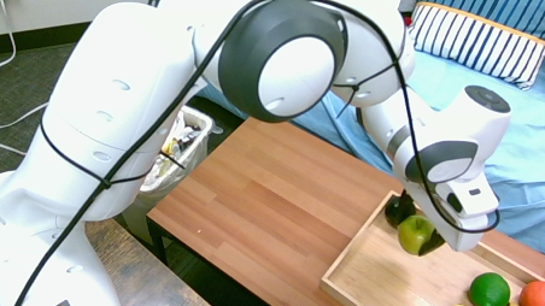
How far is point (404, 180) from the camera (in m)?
0.887
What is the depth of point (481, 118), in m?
0.668
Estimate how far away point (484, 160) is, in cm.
72.7
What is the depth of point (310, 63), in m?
0.379
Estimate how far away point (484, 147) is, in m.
0.698
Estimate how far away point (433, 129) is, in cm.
67.1
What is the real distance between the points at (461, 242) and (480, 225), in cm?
4.0
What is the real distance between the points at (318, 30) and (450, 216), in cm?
54.7
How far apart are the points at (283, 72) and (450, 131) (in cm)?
40.2
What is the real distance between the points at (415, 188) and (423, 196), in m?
0.025
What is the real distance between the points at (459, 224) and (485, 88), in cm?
21.5
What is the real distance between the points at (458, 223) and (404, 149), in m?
0.184
